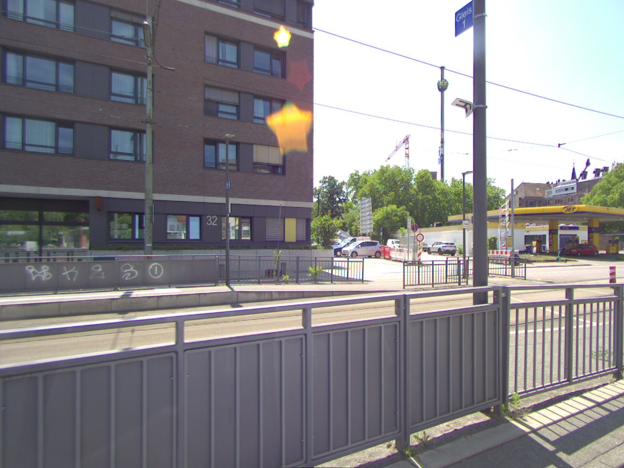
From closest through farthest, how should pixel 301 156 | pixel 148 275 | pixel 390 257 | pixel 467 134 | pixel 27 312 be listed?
pixel 467 134, pixel 27 312, pixel 148 275, pixel 301 156, pixel 390 257

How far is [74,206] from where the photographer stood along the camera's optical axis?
2083 cm

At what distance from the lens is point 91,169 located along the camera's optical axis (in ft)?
63.5

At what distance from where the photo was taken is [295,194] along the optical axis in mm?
24221

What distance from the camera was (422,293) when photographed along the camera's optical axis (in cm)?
1162

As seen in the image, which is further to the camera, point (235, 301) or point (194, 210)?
point (194, 210)

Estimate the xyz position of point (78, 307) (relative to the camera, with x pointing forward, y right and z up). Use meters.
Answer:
(8.85, -5.27, -1.60)

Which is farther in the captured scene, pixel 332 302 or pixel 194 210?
pixel 194 210

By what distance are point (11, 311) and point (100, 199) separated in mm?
12372

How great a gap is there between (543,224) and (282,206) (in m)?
61.9

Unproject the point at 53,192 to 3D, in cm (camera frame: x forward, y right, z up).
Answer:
(1925, -1263, 195)

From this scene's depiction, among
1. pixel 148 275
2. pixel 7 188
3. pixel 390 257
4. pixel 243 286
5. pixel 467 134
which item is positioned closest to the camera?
pixel 467 134

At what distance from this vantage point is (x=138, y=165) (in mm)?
20270

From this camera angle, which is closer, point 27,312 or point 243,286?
point 27,312

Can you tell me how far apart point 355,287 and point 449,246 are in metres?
34.3

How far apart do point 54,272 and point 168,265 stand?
2.86 meters

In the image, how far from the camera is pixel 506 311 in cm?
841

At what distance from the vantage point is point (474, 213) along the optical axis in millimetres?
2972

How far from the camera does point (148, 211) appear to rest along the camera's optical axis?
17.6m

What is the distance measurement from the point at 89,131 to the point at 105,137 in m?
0.76

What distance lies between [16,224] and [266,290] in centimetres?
1667

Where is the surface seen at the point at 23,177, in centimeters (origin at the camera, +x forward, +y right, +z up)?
(1815, -1324, 249)

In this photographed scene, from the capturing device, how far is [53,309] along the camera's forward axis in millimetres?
8695
